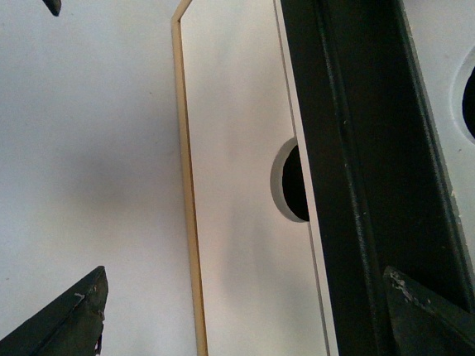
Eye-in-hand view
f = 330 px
L/R offset to the black handle @ x=359, y=207 from the tips (cm)? Round it.
3 centimetres right, approximately.
Up or down, in the image from the gripper's camera, to point the fingers at the black handle @ x=359, y=207?
Should be up.
